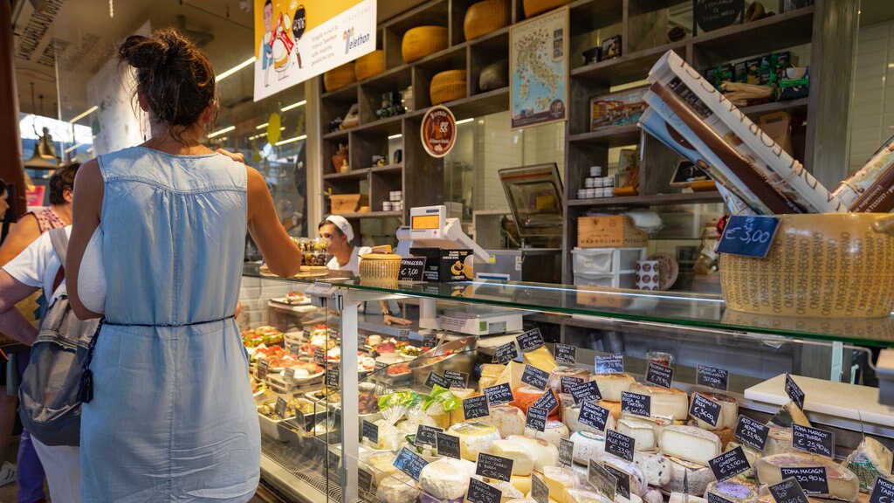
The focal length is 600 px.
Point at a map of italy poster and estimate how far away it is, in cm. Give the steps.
Pixel: (539, 70)
Opposite edges: (533, 124), (546, 13)
Apparent size = sqrt((546 - 533)^2 + (124 - 13)^2) = 112 px
Real size ≈ 80.8 cm
Depth = focal length * real size / apparent size = 600 * 80.8 / 112 = 432.9 cm
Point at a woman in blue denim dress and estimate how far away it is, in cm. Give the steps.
Pixel: (170, 294)
Opposite edges: (166, 499), (170, 30)
Apparent size = sqrt((170 - 166)^2 + (499 - 30)^2) = 469 px
Real size ≈ 119.1 cm
Depth = focal length * real size / apparent size = 600 * 119.1 / 469 = 152.4 cm
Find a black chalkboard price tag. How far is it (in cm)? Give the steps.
Pixel: (748, 236)
Opposite edges: (717, 245), (778, 227)
Apparent size = sqrt((778 - 717)^2 + (245 - 227)^2) = 64 px
Real size ≈ 12.9 cm
Depth = focal length * real size / apparent size = 600 * 12.9 / 64 = 120.9 cm
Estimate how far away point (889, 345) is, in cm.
100.2
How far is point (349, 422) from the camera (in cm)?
194.0
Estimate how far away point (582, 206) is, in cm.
430.3
